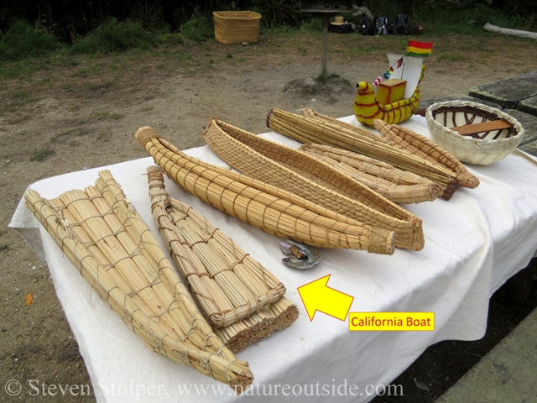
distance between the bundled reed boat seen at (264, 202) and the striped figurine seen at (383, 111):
0.69 m
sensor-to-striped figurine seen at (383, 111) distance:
1.60 m
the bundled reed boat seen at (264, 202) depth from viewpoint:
1.12 m
